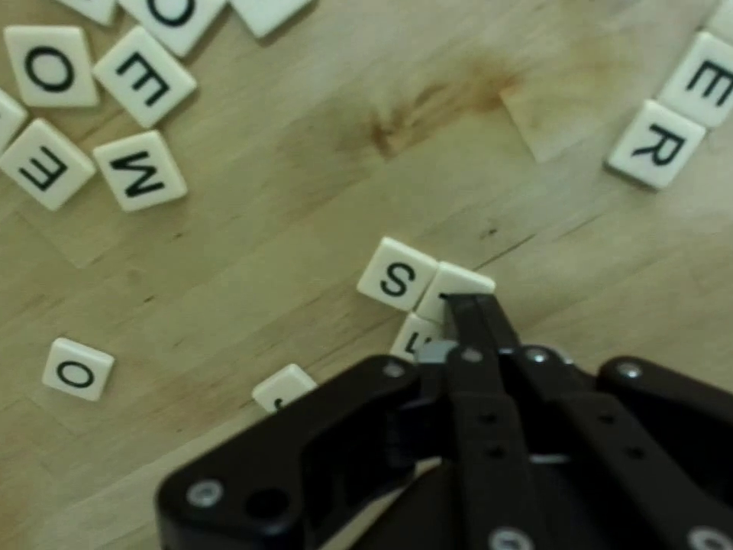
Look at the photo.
Q1. Could you estimate how much farther the partly hidden tile seen at (414, 333) is from the camera than point (496, 380)? Reply in plain English.
A1. By about 62 mm.

Q2. Please tell me the depth of point (141, 426) as seen from the camera. Reply in plain English.
A2. Roughly 198 mm from the viewpoint.

Q3. What is the distance between the camera and point (378, 289)? Reply in plain English.
A3. Somewhere near 169 mm.

Q4. Where along the depth axis is point (154, 427), counting from the camera? Reply in plain English.
A4. It's roughly 198 mm from the lens.

Q5. Is point (595, 149) further away from the camera than point (382, 519)? Answer yes or no.
A5. Yes.

Q6. Find the distance between the partly hidden tile seen at (414, 333) and point (595, 149). Reply in plain English.
A6. It comes to 75 mm.

